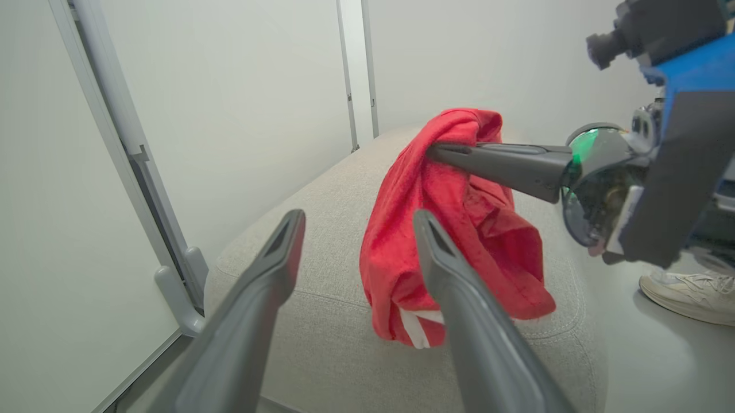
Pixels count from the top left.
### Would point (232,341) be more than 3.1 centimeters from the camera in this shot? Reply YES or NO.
YES.

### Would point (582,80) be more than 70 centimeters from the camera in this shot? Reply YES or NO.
YES.

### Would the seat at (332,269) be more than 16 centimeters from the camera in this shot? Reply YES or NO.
YES.

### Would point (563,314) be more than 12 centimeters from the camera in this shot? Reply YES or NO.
YES.

